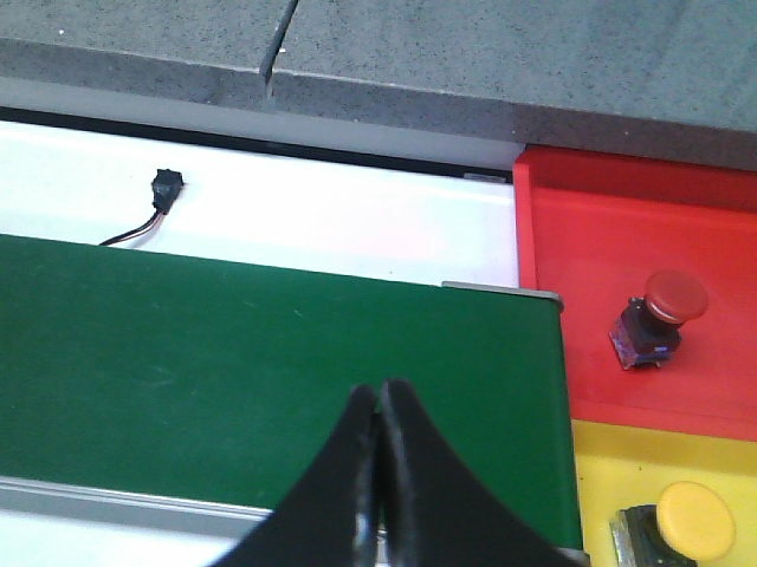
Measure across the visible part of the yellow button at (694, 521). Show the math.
Real size ~ 3.6 cm
Opposite edges: (671, 546), (719, 497)
Size in the image = sqrt((719 - 671)**2 + (546 - 497)**2) = 69 px
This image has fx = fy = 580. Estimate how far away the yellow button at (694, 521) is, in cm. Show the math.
Distance = focal length * real size / size in the image = 580 * 3.6 / 69 = 30.3 cm
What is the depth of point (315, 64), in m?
0.468
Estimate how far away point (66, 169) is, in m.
0.512
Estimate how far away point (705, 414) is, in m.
0.404
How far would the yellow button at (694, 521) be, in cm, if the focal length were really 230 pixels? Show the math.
Distance = focal length * real size / size in the image = 230 * 3.6 / 69 = 12.0 cm
